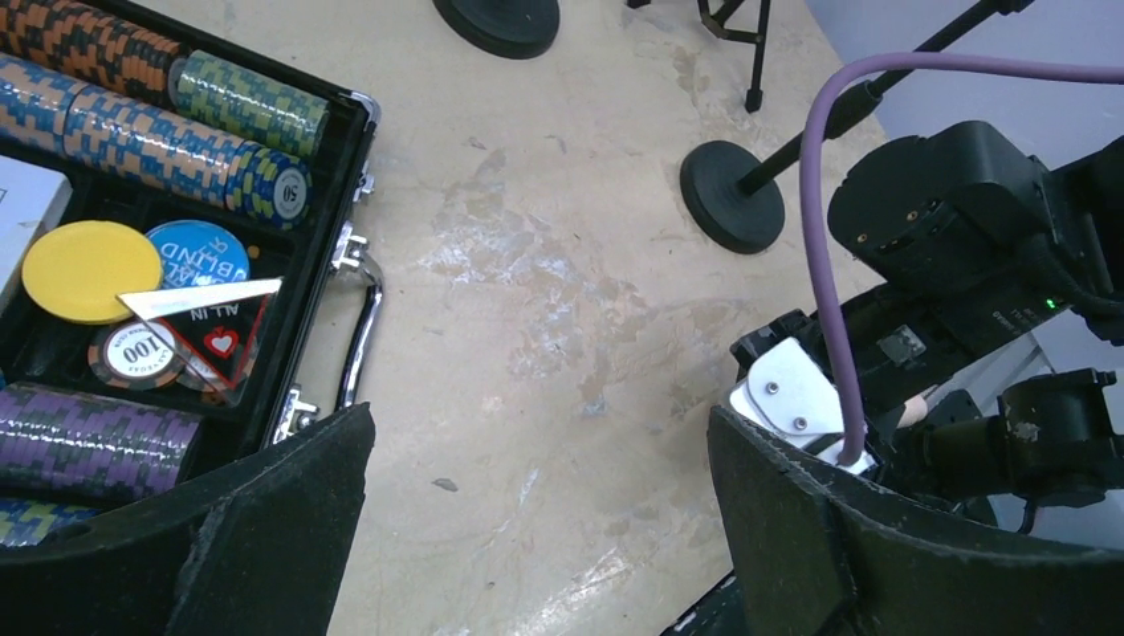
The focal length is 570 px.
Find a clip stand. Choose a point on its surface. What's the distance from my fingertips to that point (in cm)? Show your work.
Where the fingertips would meet: at (540, 416), depth: about 14.8 cm
Clip stand: at (509, 27), depth: about 44.7 cm
Forward = object depth - fingertip depth = 44.7 - 14.8 = 29.9 cm
Right of the fingertips: about -4.0 cm
Down from the fingertips: about -25.8 cm
Total distance = sqrt(forward^2 + right^2 + down^2) = sqrt(29.9^2 + (-4.0)^2 + (-25.8)^2) = 39.7 cm
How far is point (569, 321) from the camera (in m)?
0.40
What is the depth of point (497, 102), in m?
0.43
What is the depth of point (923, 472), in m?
0.48
